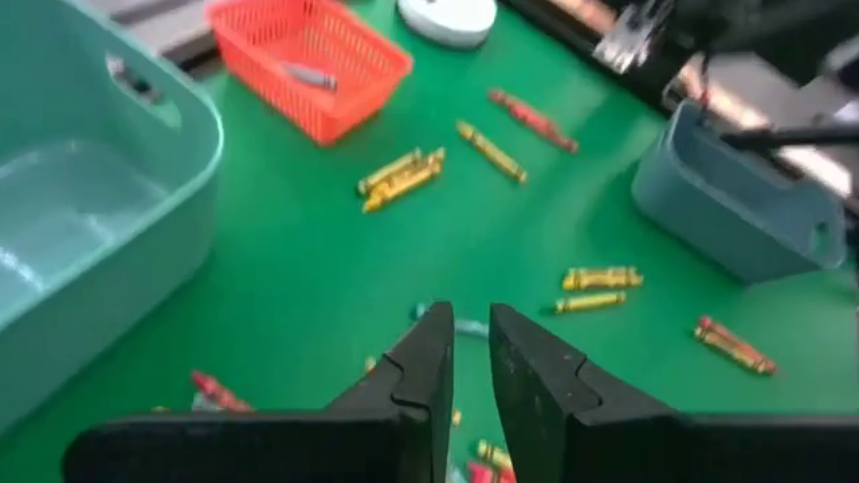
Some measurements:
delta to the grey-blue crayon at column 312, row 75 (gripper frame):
Left: 13 cm; up: 7 cm; forward: 36 cm
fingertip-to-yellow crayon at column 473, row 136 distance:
38 cm
